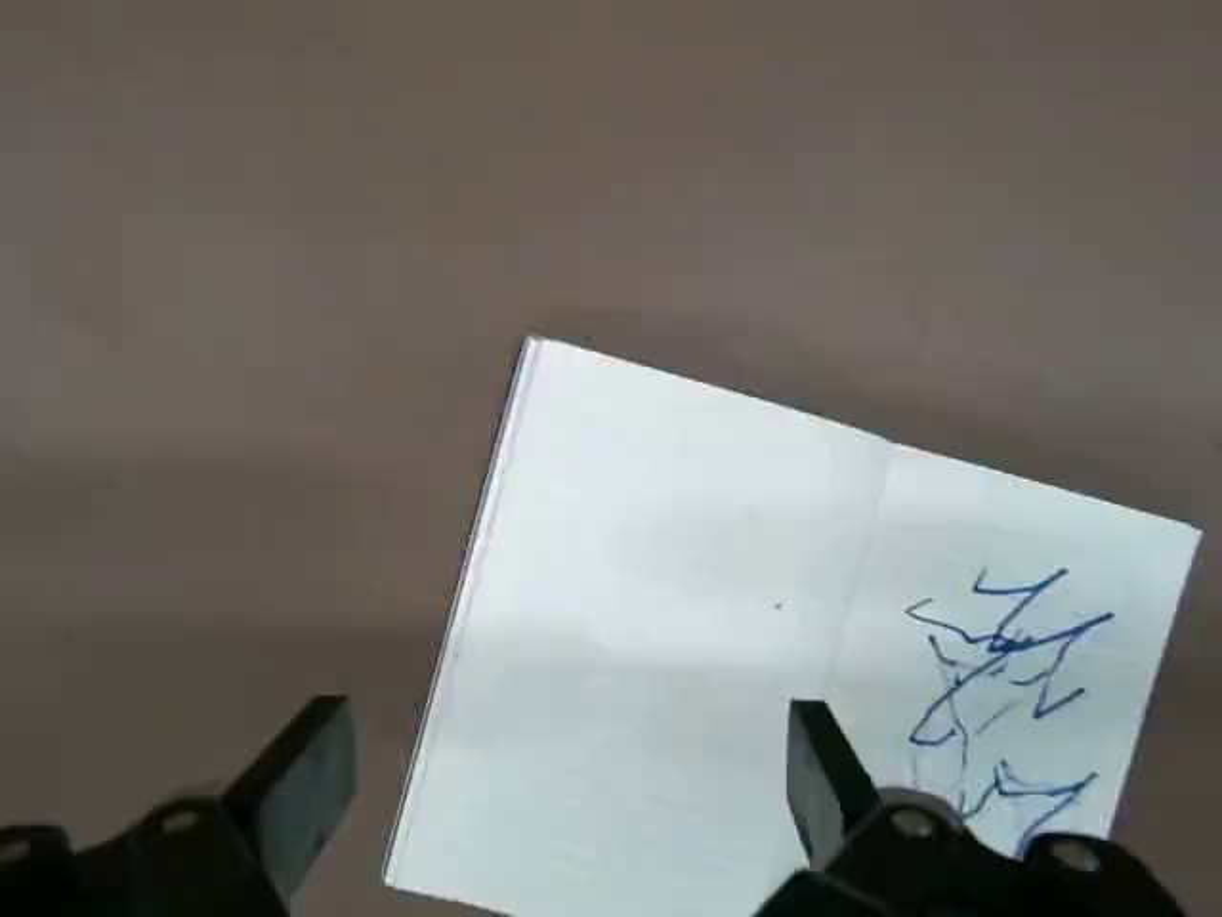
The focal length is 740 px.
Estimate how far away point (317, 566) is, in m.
0.266
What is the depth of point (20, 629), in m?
0.256
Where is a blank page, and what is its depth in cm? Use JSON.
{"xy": [669, 633], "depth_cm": 27.5}
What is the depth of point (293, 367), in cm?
26.1
